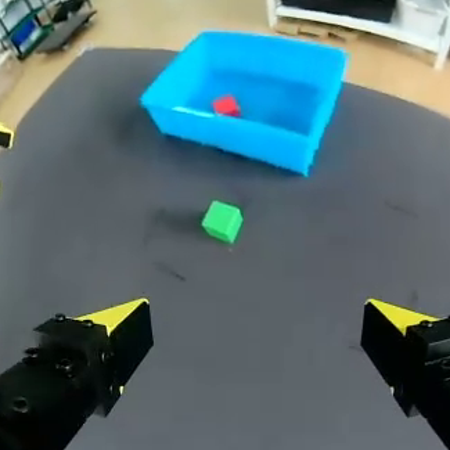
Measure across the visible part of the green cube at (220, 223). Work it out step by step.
Physical size ≈ 3.7 cm
Endpoints: (215, 237), (229, 204)
Size in the image = √((229 − 215)² + (237 − 204)²) = 36 px
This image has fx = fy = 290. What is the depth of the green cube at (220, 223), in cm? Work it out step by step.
Distance = focal length × physical size ÷ size in the image = 290 × 3.7 ÷ 36 = 29.8 cm
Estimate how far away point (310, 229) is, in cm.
31.5
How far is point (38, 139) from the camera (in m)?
0.431
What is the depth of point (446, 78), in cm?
138.0
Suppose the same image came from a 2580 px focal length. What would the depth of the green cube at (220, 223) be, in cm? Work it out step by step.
Distance = focal length × physical size ÷ size in the image = 2580 × 3.7 ÷ 36 = 265.2 cm
